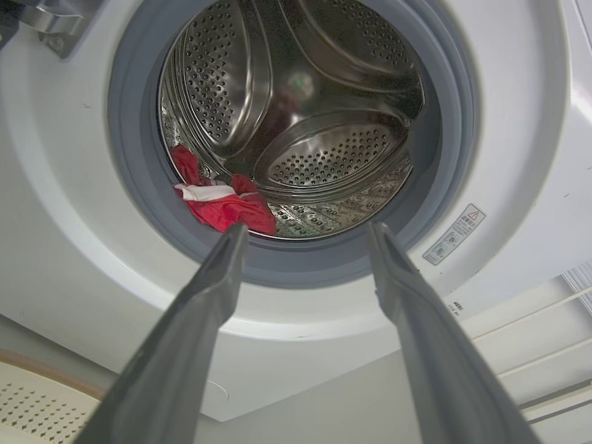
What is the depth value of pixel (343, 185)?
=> 72.0 cm
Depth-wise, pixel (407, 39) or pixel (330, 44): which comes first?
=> Pixel (407, 39)
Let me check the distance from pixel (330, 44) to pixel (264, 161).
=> 27.9 cm
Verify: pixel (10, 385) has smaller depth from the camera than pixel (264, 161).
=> Yes
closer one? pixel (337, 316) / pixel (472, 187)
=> Pixel (472, 187)
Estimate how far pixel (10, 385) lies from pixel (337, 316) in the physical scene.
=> 38.4 cm
